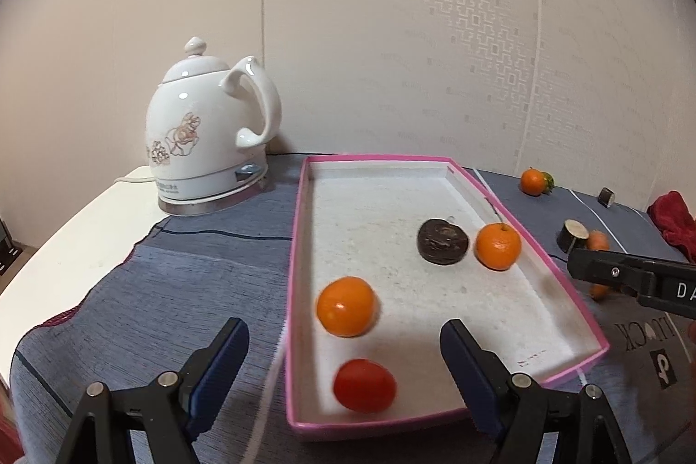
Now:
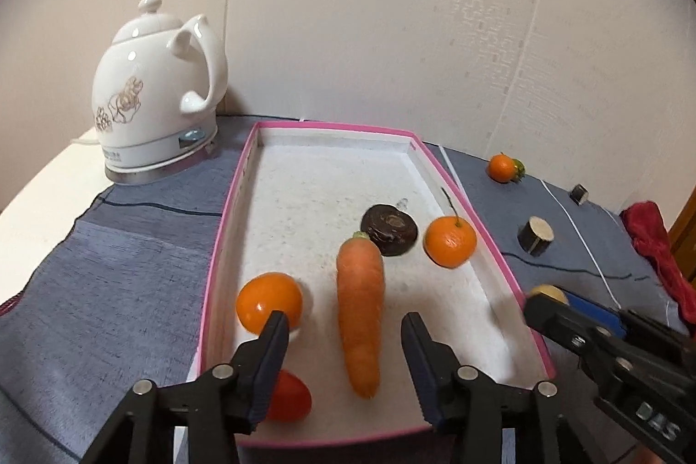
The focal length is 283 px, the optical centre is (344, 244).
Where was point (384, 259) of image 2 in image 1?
[442, 267]
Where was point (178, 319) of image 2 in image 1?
[253, 329]
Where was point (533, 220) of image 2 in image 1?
[568, 222]
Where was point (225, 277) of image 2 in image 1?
[300, 290]
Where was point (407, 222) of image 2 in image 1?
[458, 232]
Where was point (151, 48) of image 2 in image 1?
[203, 88]
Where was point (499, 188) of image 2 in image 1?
[533, 200]
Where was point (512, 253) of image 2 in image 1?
[553, 255]
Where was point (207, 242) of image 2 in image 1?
[277, 261]
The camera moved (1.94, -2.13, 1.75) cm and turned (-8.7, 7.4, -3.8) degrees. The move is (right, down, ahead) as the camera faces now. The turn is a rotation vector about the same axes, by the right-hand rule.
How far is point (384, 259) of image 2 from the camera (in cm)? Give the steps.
Match in image 1: (442, 267)
Lens distortion: small
With the camera's turn undone = (442, 267) rotated by (8.7, -7.4, 3.8) degrees = (402, 229)
Disparity in y = 229 - 259 = -30 px
Pixels from centre = 229 - 244 = -15 px
Depth = (focal length * move down - pixels from centre * move ahead) / disparity = (283 * (-2.13) - (-15) * 1.75) / (-30) = (-602.79 - (-26.25)) / (-30) = -576.54 / (-30) = 19.2 cm
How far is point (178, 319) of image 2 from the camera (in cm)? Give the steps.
Match in image 1: (253, 329)
Lens distortion: too large to triangulate
Estimated depth: about 14.2 cm
